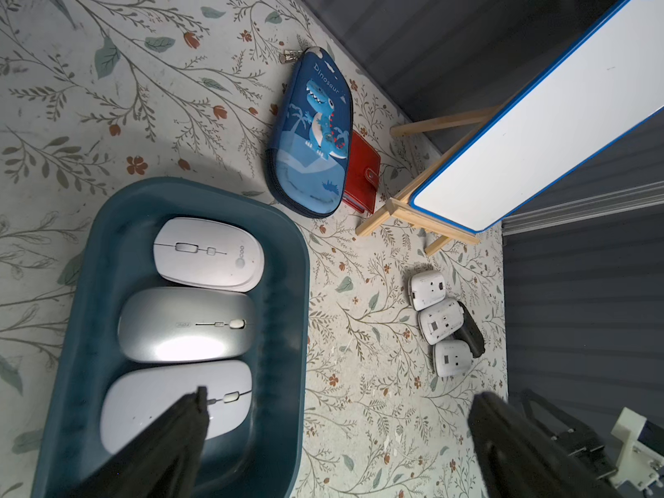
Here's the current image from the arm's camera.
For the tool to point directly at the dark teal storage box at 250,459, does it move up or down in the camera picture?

Move the hand down.

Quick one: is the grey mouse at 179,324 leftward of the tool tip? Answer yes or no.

Yes

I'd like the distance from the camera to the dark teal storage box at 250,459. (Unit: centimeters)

26.8 cm or so.

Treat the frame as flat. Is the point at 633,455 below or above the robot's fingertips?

In the frame, the point at 633,455 is below the robot's fingertips.

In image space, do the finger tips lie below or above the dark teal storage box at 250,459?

In the image, the finger tips are above the dark teal storage box at 250,459.

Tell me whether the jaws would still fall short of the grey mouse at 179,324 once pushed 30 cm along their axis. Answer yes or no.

No

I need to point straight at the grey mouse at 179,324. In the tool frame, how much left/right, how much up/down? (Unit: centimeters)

Move 12.6 cm left and 6.5 cm down.

